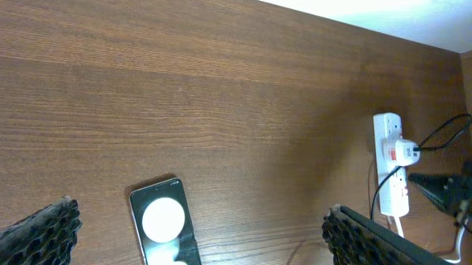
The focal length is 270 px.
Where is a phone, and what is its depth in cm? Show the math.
Position in the image: (159, 204)
Edges: (138, 236), (191, 223)
Size in the image = sqrt((191 - 138)^2 + (236 - 223)^2) = 55 px
Actual size: about 7.1 cm
Depth = focal length * actual size / size in the image = 270 * 7.1 / 55 = 34.9 cm
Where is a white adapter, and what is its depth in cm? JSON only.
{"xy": [395, 153], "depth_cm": 50.8}
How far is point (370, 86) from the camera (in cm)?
57.2
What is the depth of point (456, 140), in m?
0.701
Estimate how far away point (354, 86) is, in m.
0.548
